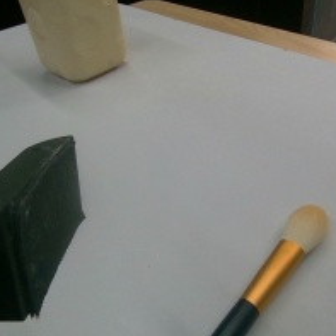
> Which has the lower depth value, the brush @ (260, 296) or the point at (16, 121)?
The brush @ (260, 296) is closer to the camera.
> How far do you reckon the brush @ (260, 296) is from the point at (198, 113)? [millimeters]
About 197 mm apart.
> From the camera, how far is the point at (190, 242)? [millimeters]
Estimated at 223 mm.
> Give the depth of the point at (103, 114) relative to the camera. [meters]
About 0.359 m from the camera.
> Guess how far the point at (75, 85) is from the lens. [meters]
That's 0.418 m.
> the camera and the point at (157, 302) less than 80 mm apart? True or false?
false
